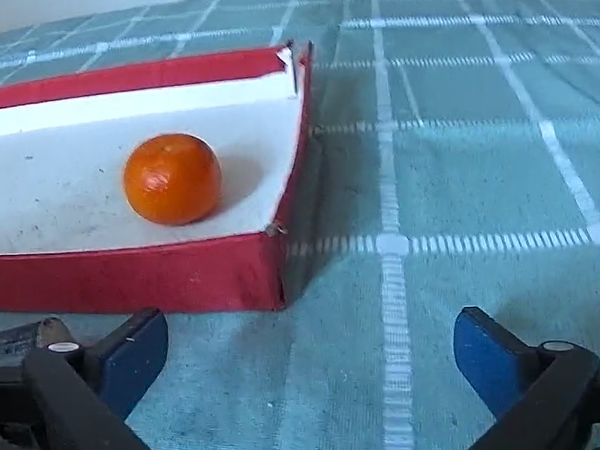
For a 6 cm opening, is the small orange located at 174,172 narrow enough?
yes

